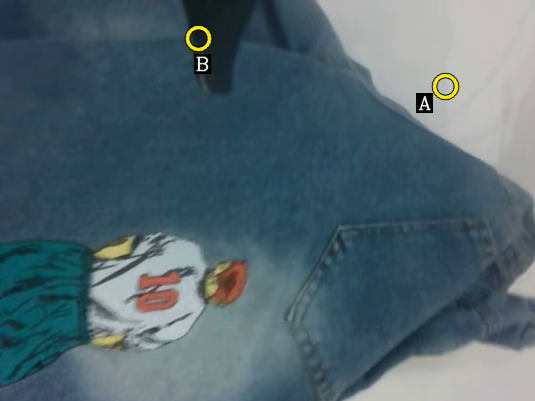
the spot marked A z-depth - 386 mm
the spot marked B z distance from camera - 98 mm
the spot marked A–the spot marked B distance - 327 mm
